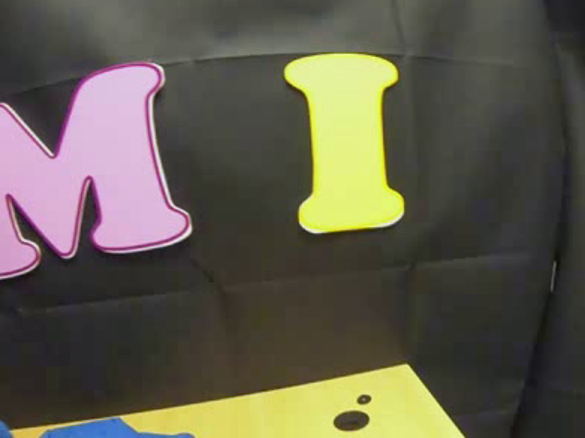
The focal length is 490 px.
distance camera the spot at (385, 54)
1) 71.6 centimetres
2) 152.4 centimetres
3) 691.5 centimetres
4) 324.7 centimetres
1
Tell me the distance from the camera to the spot at (537, 202).
1) 78.7 centimetres
2) 39.0 centimetres
1
Which one is closer to the lens, the spot at (451, 346) or the spot at (244, 27), in this image?
1) the spot at (451, 346)
2) the spot at (244, 27)
2
So how far away from us is the spot at (479, 232) in this picture?
1) 77.9 centimetres
2) 158.8 centimetres
1
Estimate the distance between the camera and the spot at (569, 115).
1) 75.4 centimetres
2) 122.6 centimetres
1
Length of the straight line joining the spot at (244, 27) and the spot at (344, 30)?
1) 15.1 centimetres
2) 9.6 centimetres
1
